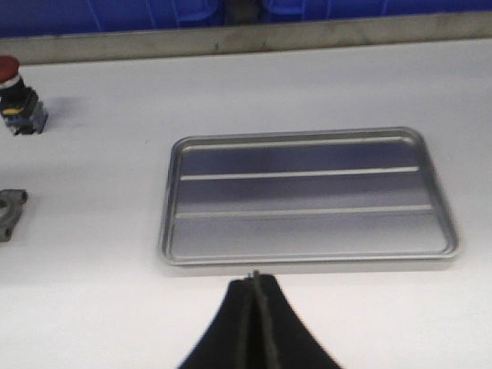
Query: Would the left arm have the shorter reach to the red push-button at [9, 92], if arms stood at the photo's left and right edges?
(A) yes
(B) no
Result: A
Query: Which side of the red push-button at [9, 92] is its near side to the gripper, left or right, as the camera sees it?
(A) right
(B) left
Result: A
